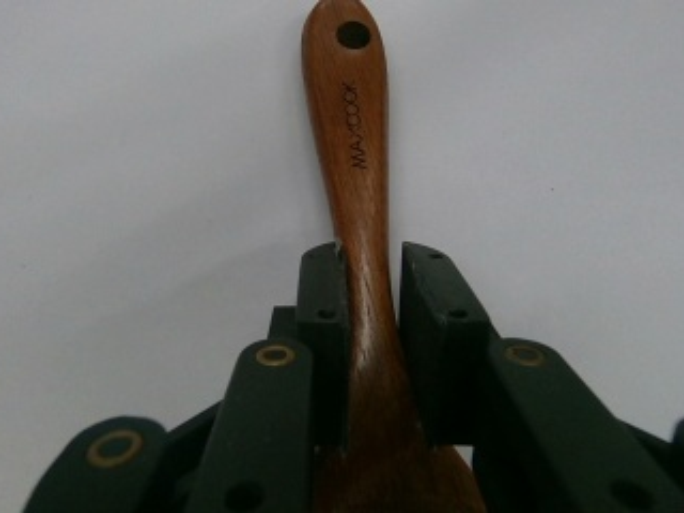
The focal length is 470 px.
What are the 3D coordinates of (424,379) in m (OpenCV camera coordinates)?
(0.014, 0.022, 0.083)

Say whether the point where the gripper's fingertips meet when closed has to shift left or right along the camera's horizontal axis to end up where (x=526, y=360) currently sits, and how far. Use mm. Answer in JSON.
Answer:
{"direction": "right", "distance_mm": 23}

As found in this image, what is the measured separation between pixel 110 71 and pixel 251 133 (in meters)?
0.05

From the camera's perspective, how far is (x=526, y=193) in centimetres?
12.9

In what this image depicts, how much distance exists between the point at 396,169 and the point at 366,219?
0.125 feet

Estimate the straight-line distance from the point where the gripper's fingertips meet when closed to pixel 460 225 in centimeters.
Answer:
3.3

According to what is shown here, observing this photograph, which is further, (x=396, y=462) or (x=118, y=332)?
(x=118, y=332)

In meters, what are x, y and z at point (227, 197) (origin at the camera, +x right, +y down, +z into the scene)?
(-0.030, -0.016, 0.122)

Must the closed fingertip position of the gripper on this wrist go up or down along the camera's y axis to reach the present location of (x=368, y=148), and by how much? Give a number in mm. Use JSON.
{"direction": "up", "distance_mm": 31}

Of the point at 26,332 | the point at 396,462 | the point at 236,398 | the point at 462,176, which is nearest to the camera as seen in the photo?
the point at 236,398

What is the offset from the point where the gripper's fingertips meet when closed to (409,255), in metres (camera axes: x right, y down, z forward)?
(0.008, -0.008, -0.021)

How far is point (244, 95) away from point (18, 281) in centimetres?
7.7

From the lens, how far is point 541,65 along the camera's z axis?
14.2cm

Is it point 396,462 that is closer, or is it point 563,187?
point 396,462

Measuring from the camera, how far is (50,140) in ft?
0.40

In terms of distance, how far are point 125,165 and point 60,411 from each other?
0.06 metres

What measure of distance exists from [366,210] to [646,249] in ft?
0.27

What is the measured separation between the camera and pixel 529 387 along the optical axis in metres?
0.07

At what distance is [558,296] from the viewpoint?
121mm

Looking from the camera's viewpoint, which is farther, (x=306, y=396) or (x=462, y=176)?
(x=462, y=176)

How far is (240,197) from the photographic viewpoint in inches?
4.81

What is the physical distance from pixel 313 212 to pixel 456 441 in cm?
6.6

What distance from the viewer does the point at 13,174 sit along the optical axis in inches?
4.70

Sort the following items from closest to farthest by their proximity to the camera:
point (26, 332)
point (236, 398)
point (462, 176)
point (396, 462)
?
point (236, 398) → point (396, 462) → point (26, 332) → point (462, 176)

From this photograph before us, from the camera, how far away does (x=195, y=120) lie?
0.420 ft

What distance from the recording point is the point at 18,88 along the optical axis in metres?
0.13

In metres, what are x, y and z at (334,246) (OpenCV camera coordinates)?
(-0.002, -0.002, 0.096)
